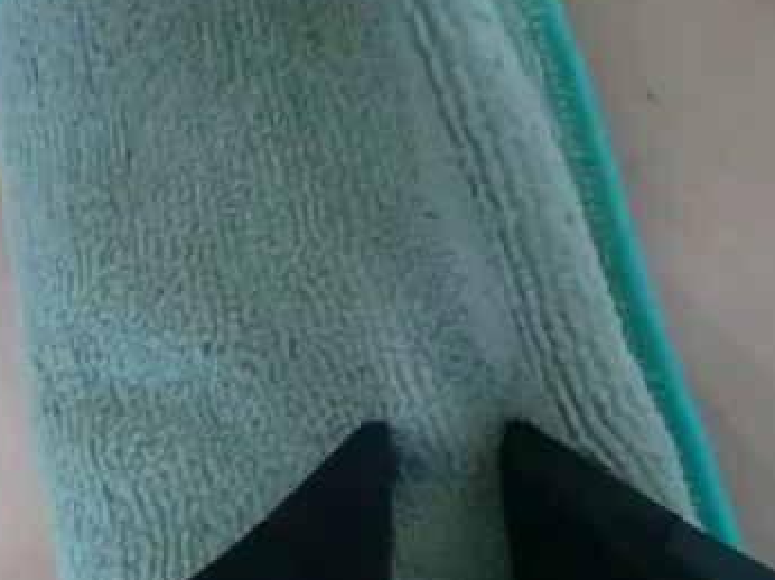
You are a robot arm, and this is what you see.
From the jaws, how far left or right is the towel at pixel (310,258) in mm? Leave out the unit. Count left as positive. +26
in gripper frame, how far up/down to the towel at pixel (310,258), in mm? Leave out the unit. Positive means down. -21
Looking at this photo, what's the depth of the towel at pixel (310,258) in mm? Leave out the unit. 135
